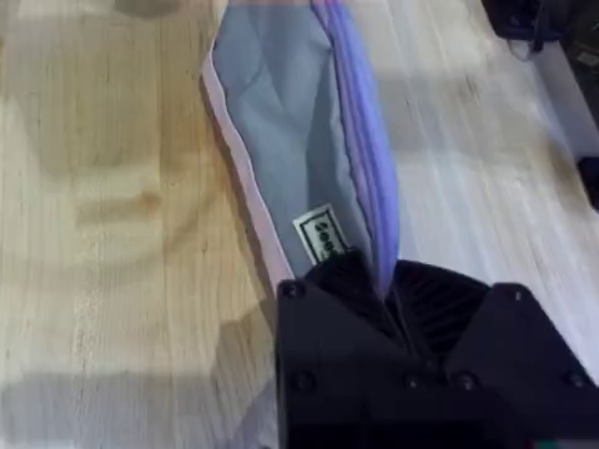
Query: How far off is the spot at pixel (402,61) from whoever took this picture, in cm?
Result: 36.5 centimeters
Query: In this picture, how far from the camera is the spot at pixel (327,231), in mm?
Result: 202 millimeters
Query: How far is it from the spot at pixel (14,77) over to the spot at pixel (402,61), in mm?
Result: 275 millimeters
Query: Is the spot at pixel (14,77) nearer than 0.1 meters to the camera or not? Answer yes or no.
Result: no
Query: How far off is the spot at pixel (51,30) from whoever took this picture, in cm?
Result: 28.6 centimeters
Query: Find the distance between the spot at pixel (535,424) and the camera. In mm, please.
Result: 102 millimeters
